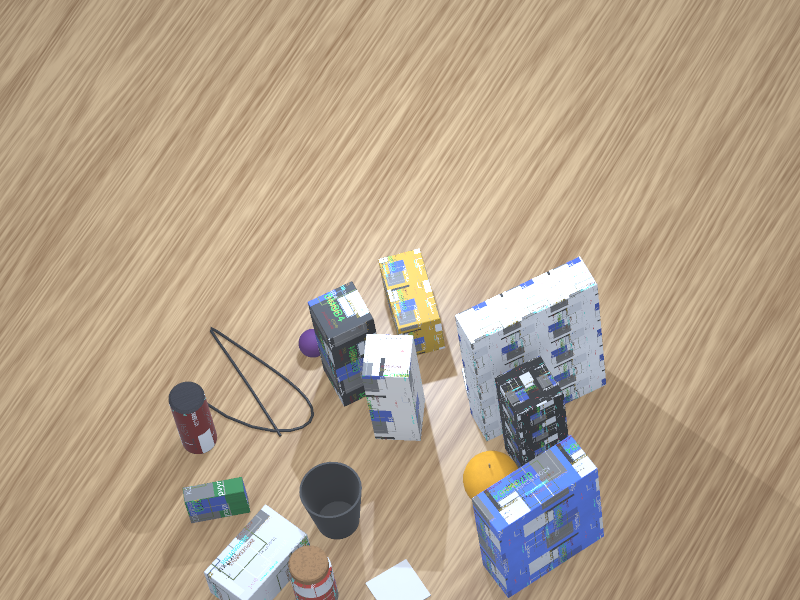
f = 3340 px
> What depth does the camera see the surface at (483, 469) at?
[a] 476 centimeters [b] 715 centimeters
a
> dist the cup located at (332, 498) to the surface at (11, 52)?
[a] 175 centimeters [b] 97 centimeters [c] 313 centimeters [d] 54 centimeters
b
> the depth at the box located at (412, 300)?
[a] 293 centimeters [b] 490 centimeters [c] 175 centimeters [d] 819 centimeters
b
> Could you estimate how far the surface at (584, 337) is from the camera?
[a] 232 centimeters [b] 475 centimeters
b
